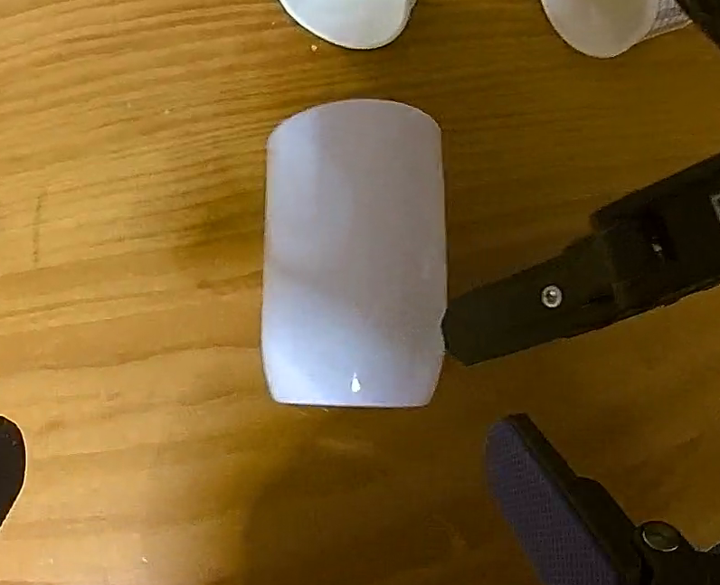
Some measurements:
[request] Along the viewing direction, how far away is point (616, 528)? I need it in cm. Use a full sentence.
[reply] From where the picture was taken, point (616, 528) is about 7.8 cm away.
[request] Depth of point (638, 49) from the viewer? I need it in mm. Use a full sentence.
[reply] The camera sees point (638, 49) at a depth of 270 mm.
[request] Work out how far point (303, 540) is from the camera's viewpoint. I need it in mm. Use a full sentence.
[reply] Relative to the camera, point (303, 540) sits at a depth of 189 mm.
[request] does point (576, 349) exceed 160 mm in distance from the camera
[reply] yes
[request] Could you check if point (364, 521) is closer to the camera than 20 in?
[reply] yes
